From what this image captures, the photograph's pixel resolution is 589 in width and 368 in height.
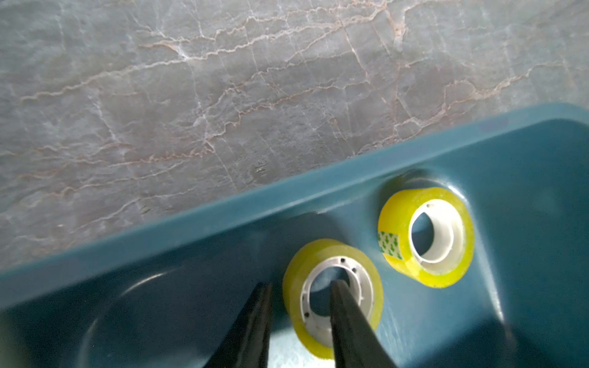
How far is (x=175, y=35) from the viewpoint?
10.7cm

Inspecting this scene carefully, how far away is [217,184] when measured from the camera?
105 mm

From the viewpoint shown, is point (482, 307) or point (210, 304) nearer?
point (210, 304)

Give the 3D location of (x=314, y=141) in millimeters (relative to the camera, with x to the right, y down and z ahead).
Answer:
(10, -20, 120)

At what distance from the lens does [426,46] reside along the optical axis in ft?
0.477

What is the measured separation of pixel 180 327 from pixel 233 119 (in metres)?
0.095

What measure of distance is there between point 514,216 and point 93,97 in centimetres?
22.6

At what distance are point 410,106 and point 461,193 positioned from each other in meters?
0.062

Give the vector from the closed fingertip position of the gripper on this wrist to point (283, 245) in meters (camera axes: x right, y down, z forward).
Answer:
(-0.007, -0.018, 0.010)

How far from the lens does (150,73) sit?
10.3 cm

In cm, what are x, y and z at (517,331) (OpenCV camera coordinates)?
(13.7, 8.9, 12.7)

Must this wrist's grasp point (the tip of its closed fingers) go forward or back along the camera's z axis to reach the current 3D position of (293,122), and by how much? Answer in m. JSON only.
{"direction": "forward", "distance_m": 0.023}

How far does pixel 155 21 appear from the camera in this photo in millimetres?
105

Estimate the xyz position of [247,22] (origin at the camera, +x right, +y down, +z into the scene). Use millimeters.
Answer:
(-28, -83, 117)

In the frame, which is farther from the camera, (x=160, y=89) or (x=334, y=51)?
(x=334, y=51)

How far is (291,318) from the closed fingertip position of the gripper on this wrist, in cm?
0.9

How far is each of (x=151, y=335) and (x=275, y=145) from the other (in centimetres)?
9.9

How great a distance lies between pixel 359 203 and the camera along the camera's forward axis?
11.8cm

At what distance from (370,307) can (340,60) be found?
0.426 ft

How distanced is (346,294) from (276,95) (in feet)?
0.326

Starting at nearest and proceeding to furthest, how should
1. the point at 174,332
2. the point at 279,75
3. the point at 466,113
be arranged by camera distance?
the point at 174,332 < the point at 279,75 < the point at 466,113

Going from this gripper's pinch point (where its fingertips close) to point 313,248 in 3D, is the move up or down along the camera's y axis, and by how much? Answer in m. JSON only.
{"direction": "up", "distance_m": 0.018}

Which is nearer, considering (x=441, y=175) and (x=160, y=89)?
(x=160, y=89)

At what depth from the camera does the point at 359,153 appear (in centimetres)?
12.5

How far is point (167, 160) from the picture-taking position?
0.101 metres

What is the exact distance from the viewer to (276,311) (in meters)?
0.102

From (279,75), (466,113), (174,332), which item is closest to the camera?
(174,332)
